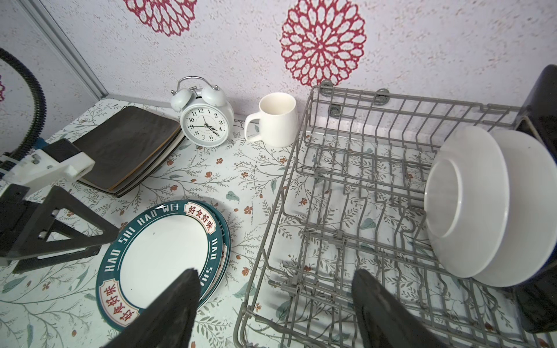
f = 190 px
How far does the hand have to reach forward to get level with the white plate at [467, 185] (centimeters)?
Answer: 13.7 cm
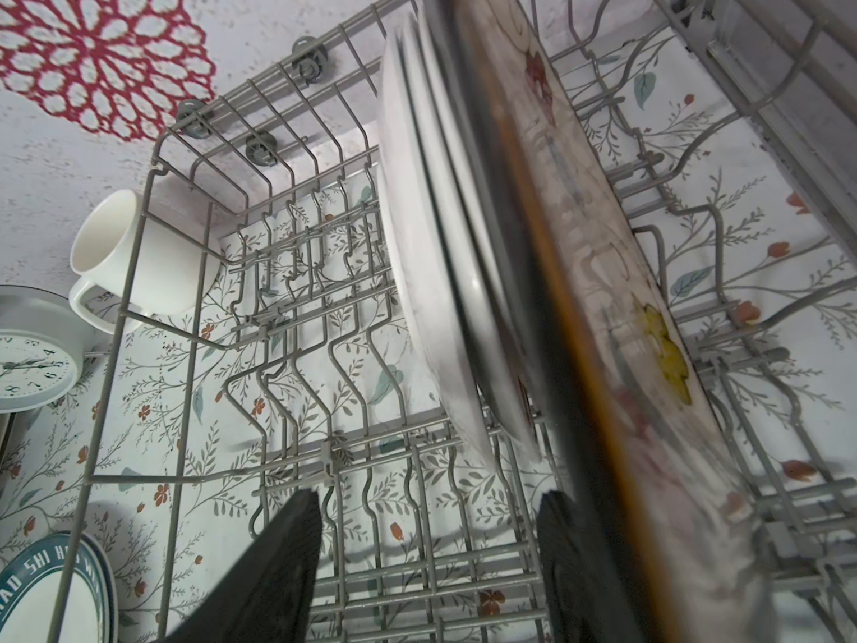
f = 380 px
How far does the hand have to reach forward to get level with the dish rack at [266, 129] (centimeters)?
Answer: 33.3 cm
